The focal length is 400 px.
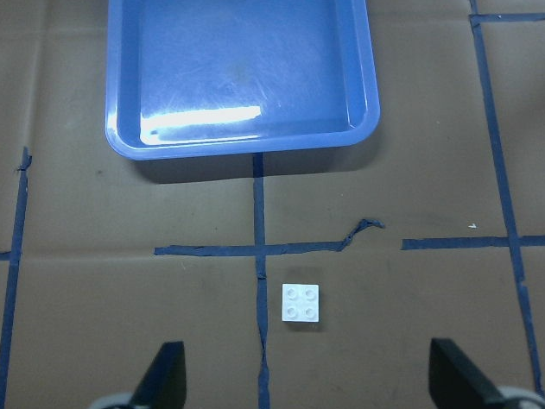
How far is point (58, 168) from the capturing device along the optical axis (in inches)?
16.22

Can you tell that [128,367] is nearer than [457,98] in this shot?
Yes

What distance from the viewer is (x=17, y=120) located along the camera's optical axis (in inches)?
16.82

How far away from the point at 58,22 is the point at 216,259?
32.8 centimetres

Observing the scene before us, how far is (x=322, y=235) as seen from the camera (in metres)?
0.383

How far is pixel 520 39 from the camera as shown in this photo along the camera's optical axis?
421 mm

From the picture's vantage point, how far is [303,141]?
14.61 inches

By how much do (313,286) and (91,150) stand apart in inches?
10.38

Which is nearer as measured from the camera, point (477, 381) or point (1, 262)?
point (477, 381)

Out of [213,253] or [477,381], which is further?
[213,253]

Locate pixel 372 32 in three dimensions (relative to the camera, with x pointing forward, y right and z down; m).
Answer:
(0.433, 0.108, -0.186)

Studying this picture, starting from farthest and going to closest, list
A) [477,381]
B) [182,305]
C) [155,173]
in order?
[155,173]
[182,305]
[477,381]

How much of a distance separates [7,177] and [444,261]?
0.441 metres

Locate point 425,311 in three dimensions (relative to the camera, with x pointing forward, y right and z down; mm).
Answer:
(363, 138, 97)

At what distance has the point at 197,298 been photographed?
0.375 m

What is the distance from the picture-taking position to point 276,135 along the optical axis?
40.8 cm

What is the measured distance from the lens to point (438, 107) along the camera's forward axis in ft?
1.338

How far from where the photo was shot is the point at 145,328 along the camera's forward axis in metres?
0.371

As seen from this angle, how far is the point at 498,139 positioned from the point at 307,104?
194 mm

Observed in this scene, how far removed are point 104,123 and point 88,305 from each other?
0.607 ft

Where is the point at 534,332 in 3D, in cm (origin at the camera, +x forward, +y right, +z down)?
(35.4, 23.3, 11.4)

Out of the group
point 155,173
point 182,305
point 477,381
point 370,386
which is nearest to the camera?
point 477,381

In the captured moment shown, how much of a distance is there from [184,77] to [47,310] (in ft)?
0.879
